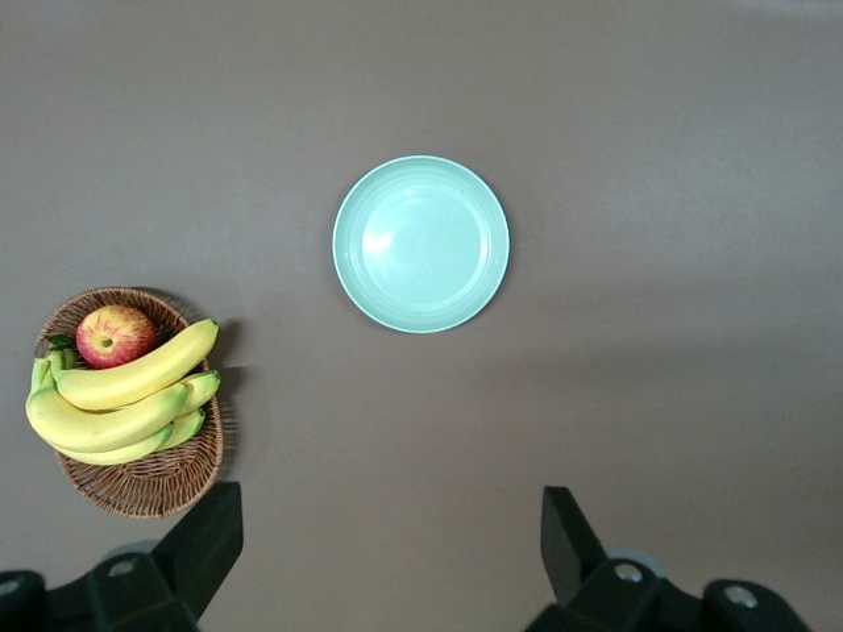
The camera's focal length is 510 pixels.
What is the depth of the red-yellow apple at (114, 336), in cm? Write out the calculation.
Physical span ≈ 6.3 cm
Opposite edges: (105, 307), (123, 362)
Span in the image = √((123 - 105)² + (362 - 307)²) = 58 px
Distance = focal length · physical span / span in the image = 510 · 6.3 / 58 = 55.4 cm
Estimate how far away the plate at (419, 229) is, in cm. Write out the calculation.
Physical span ≈ 19.9 cm
Opposite edges: (421, 156), (421, 332)
Span in the image = 332 - 156 = 176 px
Distance = focal length · physical span / span in the image = 510 · 19.9 / 176 = 57.7 cm
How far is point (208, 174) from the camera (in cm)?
59.1
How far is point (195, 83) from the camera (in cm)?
58.0
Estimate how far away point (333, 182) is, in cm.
59.1
